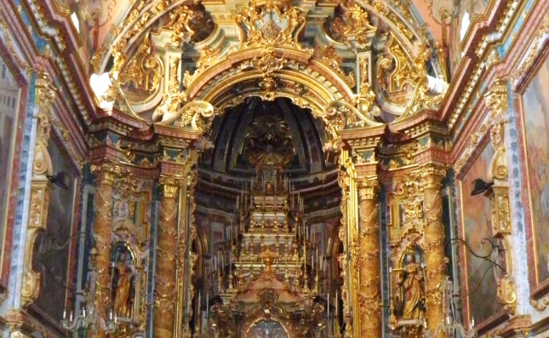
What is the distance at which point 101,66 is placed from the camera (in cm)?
1738

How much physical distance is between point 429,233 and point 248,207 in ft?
17.7

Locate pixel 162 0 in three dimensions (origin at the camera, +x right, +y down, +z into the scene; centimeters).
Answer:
(-257, -385, 1807)

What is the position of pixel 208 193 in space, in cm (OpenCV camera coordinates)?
(-170, 63, 2014)

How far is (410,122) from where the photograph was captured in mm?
17157

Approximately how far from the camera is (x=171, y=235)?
17066mm

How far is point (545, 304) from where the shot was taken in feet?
36.1

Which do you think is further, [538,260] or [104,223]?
[104,223]

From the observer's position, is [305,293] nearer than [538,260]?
No

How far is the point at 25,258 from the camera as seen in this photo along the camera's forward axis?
473 inches

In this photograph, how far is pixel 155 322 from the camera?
53.9 ft

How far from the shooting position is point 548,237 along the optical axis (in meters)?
11.0

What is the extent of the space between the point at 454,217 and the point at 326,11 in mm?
5827

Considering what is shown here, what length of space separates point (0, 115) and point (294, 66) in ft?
27.6

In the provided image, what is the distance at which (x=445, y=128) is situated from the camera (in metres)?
16.9

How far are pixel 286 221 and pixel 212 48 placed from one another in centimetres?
466

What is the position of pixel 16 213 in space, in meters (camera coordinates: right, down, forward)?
(-3.99, 0.68, 12.14)

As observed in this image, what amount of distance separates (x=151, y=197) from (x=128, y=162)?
36.8 inches

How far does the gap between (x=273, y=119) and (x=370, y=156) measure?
404cm

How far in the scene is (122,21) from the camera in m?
17.7
